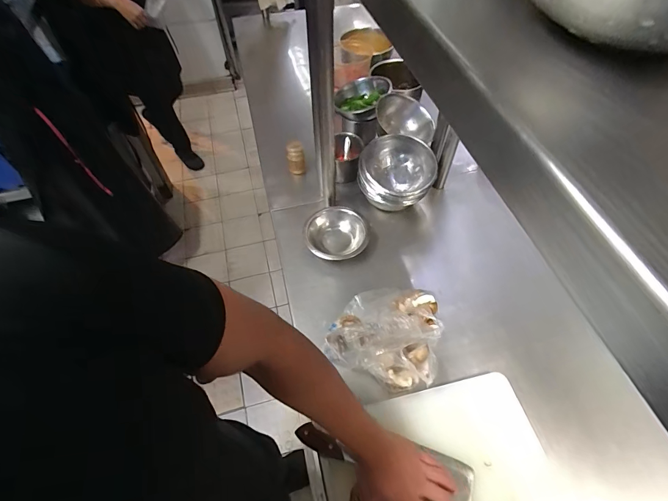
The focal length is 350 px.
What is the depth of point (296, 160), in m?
0.930
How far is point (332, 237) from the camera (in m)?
0.803
